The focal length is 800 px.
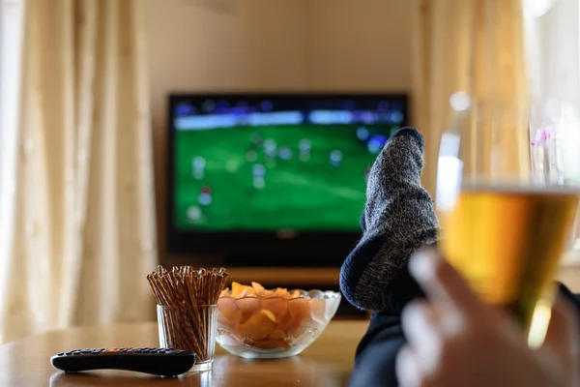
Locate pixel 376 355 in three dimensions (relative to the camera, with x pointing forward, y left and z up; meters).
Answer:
(0.68, -0.07, -0.14)

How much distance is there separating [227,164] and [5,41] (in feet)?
3.34

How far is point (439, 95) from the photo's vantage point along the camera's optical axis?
327 centimetres

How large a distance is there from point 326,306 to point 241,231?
241cm

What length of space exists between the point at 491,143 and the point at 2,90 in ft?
8.94

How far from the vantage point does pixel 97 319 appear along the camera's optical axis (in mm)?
3135

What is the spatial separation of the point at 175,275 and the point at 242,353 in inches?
7.7

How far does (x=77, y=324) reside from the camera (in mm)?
3137

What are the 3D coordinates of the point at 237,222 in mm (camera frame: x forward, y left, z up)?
(3449, 226, -122)

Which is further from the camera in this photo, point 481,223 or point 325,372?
point 325,372

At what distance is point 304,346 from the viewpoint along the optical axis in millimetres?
1057

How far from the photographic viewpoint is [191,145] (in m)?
3.43

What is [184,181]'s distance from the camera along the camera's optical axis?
344cm

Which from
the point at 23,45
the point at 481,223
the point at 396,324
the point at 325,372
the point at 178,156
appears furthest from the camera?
the point at 178,156

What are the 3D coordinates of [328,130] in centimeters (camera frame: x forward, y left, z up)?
(343, -16, 27)

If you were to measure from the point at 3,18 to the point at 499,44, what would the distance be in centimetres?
185

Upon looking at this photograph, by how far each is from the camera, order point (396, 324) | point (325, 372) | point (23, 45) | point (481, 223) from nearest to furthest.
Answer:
point (481, 223) → point (396, 324) → point (325, 372) → point (23, 45)

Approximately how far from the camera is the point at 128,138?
3291mm

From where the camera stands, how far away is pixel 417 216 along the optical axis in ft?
2.96

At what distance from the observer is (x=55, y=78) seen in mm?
2980

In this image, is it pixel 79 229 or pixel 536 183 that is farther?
pixel 79 229

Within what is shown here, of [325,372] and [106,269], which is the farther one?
[106,269]

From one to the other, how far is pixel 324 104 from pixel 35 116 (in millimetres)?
1199
